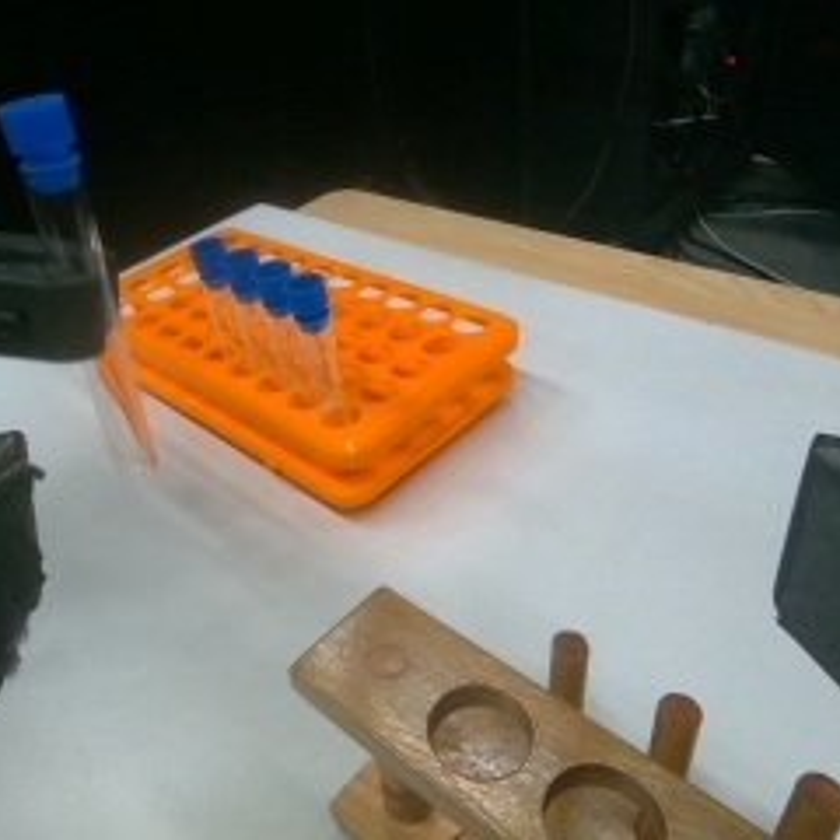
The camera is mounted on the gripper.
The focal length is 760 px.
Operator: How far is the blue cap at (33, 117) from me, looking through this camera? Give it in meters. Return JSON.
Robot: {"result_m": 0.18}
